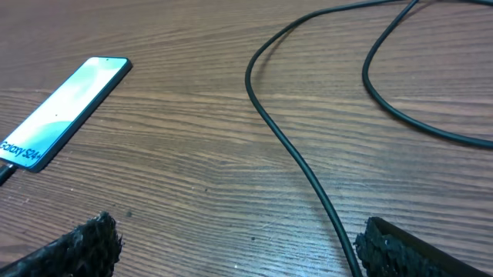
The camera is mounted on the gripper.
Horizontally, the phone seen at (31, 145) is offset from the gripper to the left.
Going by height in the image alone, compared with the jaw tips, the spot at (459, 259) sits lower.
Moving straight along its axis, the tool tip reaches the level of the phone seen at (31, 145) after 14.4 cm.
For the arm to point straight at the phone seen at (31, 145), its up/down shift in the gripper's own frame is 3.7 cm down.
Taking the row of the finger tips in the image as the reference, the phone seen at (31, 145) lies above it.
